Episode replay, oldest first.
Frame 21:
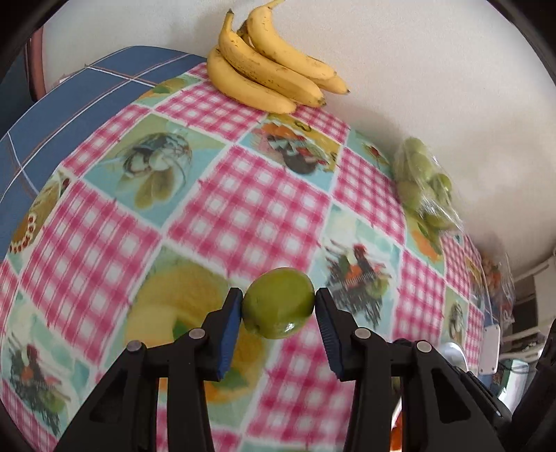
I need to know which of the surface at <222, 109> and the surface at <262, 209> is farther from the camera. The surface at <222, 109>.
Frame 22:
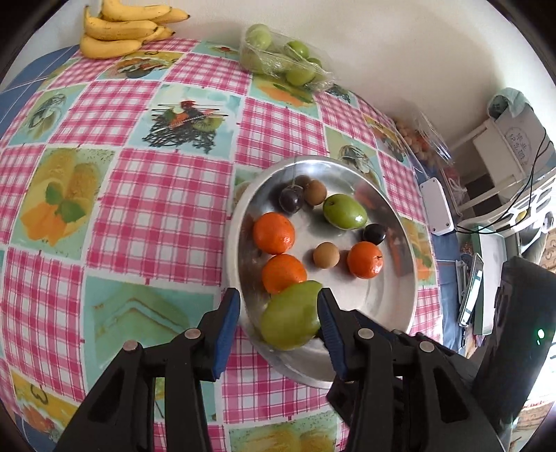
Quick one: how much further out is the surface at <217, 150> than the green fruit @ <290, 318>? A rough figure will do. 76 mm.
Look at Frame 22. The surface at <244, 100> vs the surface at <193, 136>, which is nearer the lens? The surface at <193, 136>.
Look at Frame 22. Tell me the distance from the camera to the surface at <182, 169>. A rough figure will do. 183 mm.
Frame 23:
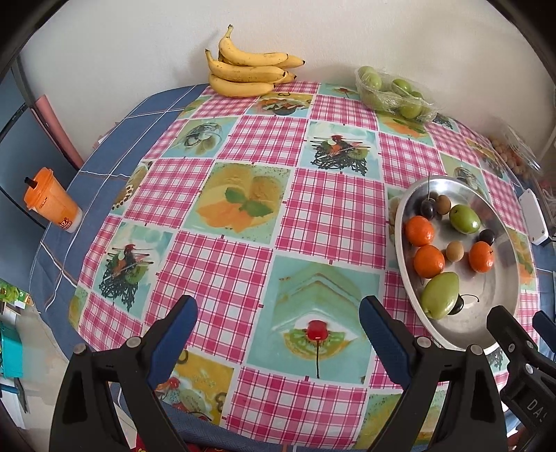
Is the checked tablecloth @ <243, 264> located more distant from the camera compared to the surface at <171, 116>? No.
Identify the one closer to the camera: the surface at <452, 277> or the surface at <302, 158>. The surface at <452, 277>.
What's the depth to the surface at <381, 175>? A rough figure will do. 264 mm.
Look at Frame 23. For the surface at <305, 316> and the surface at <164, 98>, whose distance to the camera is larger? The surface at <164, 98>.
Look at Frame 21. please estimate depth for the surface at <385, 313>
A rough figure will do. 203 mm.
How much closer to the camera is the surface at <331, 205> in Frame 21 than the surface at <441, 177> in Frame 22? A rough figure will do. 267 mm.
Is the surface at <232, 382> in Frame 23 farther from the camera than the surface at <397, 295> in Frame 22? No.
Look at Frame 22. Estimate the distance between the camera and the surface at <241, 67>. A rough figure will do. 273 mm.
